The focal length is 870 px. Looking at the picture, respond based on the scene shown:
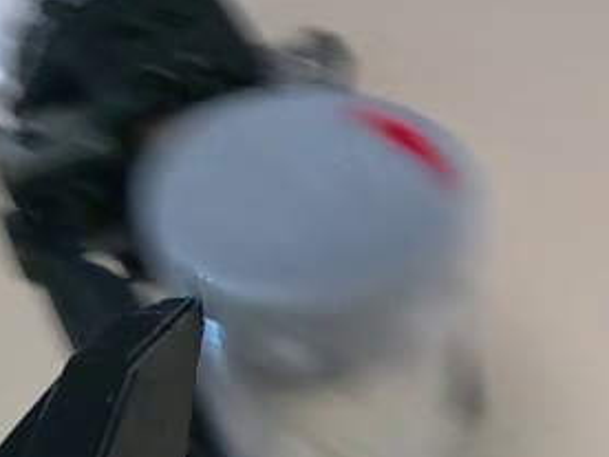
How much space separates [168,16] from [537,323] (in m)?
0.247

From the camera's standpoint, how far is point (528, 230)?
431 mm

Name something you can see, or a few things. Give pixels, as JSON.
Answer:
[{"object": "bottle", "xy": [327, 367]}]

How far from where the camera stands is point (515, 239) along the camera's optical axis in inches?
16.73

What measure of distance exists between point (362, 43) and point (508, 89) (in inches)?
3.93

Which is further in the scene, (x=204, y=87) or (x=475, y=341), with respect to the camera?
(x=475, y=341)

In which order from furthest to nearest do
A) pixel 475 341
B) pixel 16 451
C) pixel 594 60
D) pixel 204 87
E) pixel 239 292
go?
pixel 594 60, pixel 475 341, pixel 204 87, pixel 239 292, pixel 16 451

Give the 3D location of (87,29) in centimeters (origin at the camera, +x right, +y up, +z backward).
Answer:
(-4.6, 4.2, -19.3)

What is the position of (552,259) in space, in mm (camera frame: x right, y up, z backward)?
(121, -15, -415)

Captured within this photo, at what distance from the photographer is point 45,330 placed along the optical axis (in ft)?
1.254

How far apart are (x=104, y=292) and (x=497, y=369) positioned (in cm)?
23.3

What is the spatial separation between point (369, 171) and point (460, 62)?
1.368 ft

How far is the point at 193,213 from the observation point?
0.483 feet

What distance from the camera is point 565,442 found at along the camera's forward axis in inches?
13.26

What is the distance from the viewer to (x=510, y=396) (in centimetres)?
35.5

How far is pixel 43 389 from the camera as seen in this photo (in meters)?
0.358

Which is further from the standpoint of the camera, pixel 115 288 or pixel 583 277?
pixel 583 277

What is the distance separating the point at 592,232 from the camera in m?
0.429
